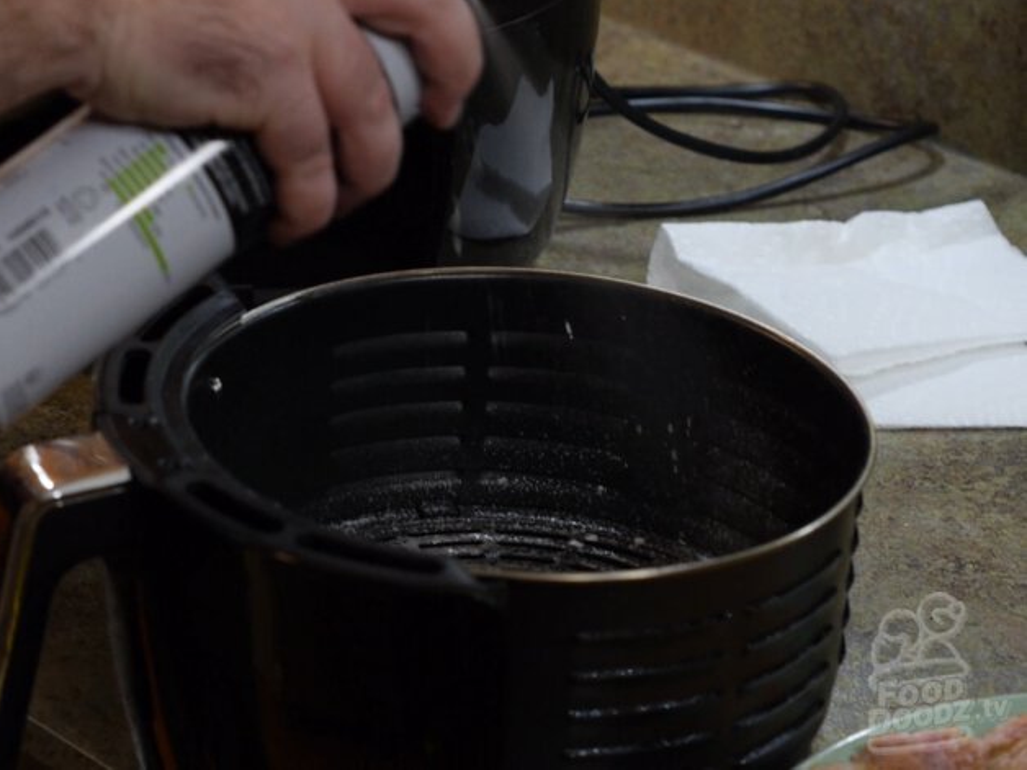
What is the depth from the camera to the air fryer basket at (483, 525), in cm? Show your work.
Edge pixels: (98, 424), (872, 428)
Real span parallel to the image plane: about 22.1 cm
Apparent span = sqrt((872 - 98)^2 + (428 - 424)^2) = 774 px
Focal length: about 3880 px
Distance = focal length * real span / apparent span = 3880 * 22.1 / 774 = 110.8 cm
